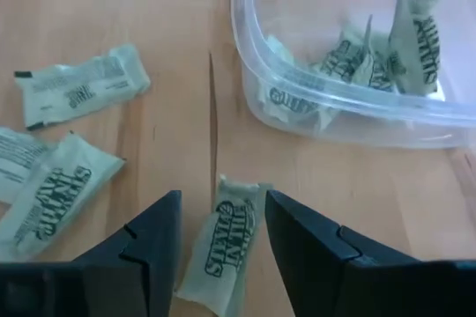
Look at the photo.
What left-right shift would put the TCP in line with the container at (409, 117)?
right 60 mm
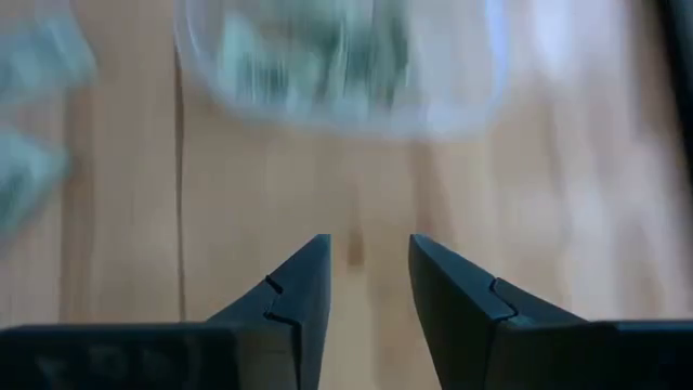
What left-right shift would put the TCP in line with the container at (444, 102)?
right 48 mm
